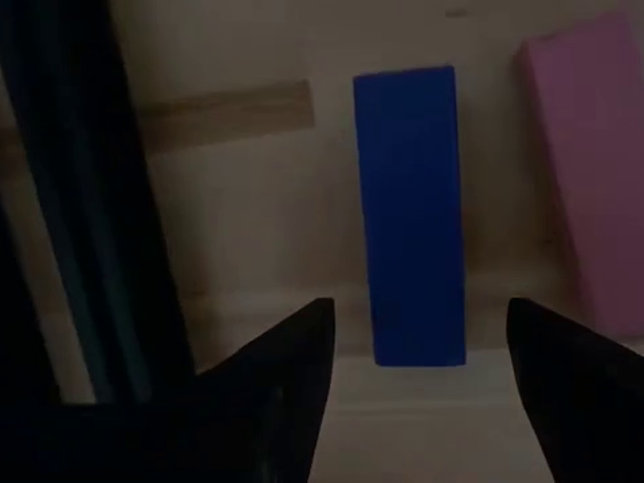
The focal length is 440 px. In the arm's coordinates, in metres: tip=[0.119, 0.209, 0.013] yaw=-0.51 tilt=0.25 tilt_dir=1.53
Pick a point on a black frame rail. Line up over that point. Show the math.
Black frame rail: at (61, 201)
Where the gripper would land: (425, 313)
Error right in the picture ≈ -0.109 m
Error up in the picture ≈ 0.029 m
Picture right, in the arm's axes = (cos(yaw), sin(yaw)) = (cos(-0.51), sin(-0.51)) = (0.873, -0.488)
Picture up, in the arm's axes = (-sin(yaw), cos(yaw)) = (0.488, 0.873)
Move = error right * picture right + error up * picture up = -0.109 * (0.873, -0.488) + 0.029 * (0.488, 0.873) = (-0.081, 0.079) m
New position = tip + move = (0.119, 0.209) + (-0.081, 0.079) = (0.038, 0.288) m
Distance to move = sqrt((-0.081)^2 + 0.079^2) = 0.113 m
Already lined up (within 0.02 m)? 0.113 >= 0.02, so no
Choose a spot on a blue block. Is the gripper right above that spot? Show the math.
Blue block: at (409, 213)
Where the gripper would land: (425, 313)
Error right in the picture ≈ -0.003 m
Error up in the picture ≈ 0.027 m
Picture right, in the arm's axes = (cos(yaw), sin(yaw)) = (cos(-0.51), sin(-0.51)) = (0.873, -0.488)
Picture up, in the arm's axes = (-sin(yaw), cos(yaw)) = (0.488, 0.873)
Move = error right * picture right + error up * picture up = -0.003 * (0.873, -0.488) + 0.027 * (0.488, 0.873) = (0.011, 0.025) m
New position = tip + move = (0.119, 0.209) + (0.011, 0.025) = (0.130, 0.234) m
Distance to move = sqrt(0.011^2 + 0.025^2) = 0.027 m
Lined up (within 0.02 m)? 0.027 >= 0.02, so no
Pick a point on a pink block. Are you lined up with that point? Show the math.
Pink block: at (601, 175)
Where the gripper would land: (425, 313)
Error right in the picture ≈ 0.044 m
Error up in the picture ≈ 0.036 m
Picture right, in the arm's axes = (cos(yaw), sin(yaw)) = (cos(-0.51), sin(-0.51)) = (0.873, -0.488)
Picture up, in the arm's axes = (-sin(yaw), cos(yaw)) = (0.488, 0.873)
Move = error right * picture right + error up * picture up = 0.044 * (0.873, -0.488) + 0.036 * (0.488, 0.873) = (0.056, 0.010) m
New position = tip + move = (0.119, 0.209) + (0.056, 0.010) = (0.175, 0.219) m
Distance to move = sqrt(0.056^2 + 0.010^2) = 0.057 m
Lined up (within 0.02 m)? 0.057 >= 0.02, so no
